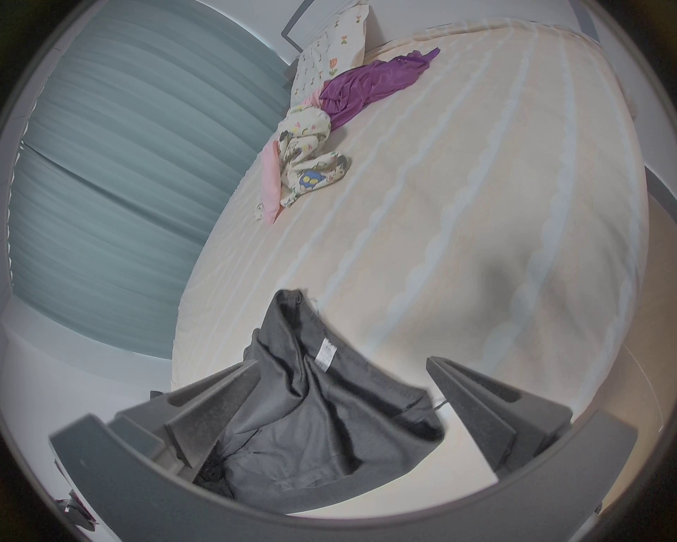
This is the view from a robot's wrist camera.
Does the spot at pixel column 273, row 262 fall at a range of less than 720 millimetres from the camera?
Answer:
Yes
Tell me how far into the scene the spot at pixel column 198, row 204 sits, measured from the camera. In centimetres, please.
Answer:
119.8 centimetres
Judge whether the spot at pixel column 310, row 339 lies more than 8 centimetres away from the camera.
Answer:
Yes
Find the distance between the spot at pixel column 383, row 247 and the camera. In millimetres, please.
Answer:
174 millimetres
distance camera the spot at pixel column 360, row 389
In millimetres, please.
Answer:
137 millimetres
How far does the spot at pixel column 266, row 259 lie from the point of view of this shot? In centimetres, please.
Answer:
32.7 centimetres
